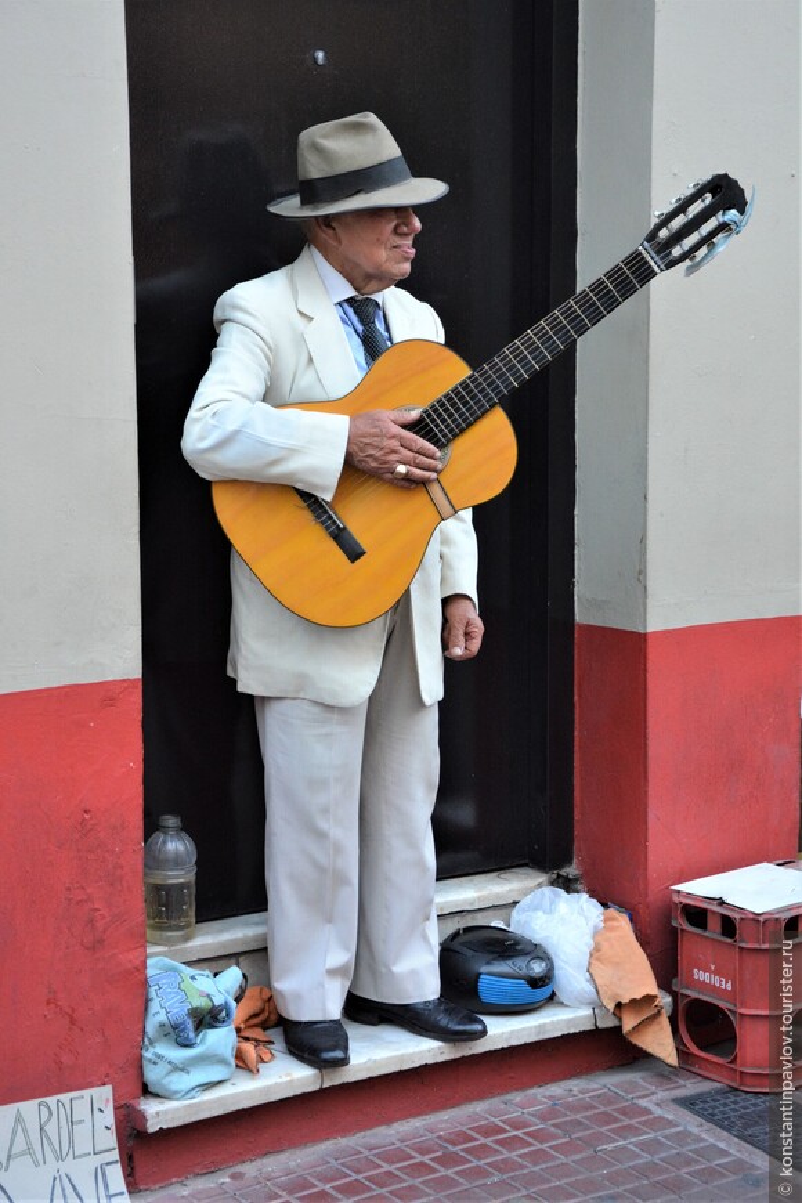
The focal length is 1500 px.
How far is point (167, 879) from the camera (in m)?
3.682
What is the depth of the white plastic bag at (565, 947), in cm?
407.0
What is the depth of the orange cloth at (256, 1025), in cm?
360.4
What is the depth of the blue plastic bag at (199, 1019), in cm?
334.4
